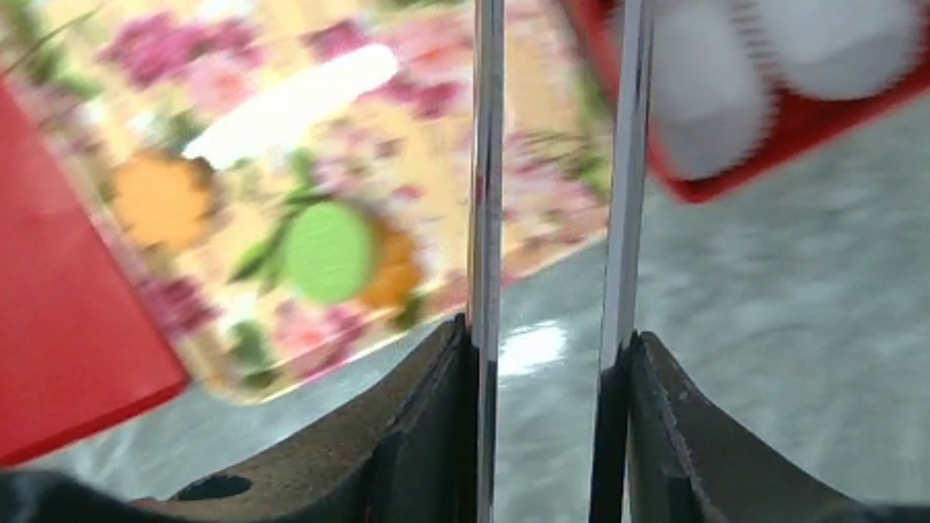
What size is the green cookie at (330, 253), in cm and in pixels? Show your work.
Actual size ~ 4.3 cm
Edges: (330, 202), (330, 303)
Size in pixels = 303 - 202 = 101 px
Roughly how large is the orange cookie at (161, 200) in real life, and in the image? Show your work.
Actual size ~ 4.3 cm
Edges: (112, 200), (212, 200)
Size in pixels = 212 - 112 = 100 px
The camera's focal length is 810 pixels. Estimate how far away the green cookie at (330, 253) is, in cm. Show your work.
Distance = focal length * actual size / size in pixels = 810 * 4.3 / 101 = 34.5 cm
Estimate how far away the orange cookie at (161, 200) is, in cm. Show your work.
Distance = focal length * actual size / size in pixels = 810 * 4.3 / 100 = 34.8 cm
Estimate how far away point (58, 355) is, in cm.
37.1
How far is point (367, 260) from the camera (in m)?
0.339
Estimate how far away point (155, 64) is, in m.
0.342
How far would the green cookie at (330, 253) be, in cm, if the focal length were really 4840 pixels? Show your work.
Distance = focal length * actual size / size in pixels = 4840 * 4.3 / 101 = 206.1 cm
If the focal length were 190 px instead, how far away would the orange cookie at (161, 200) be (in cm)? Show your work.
Distance = focal length * actual size / size in pixels = 190 * 4.3 / 100 = 8.2 cm
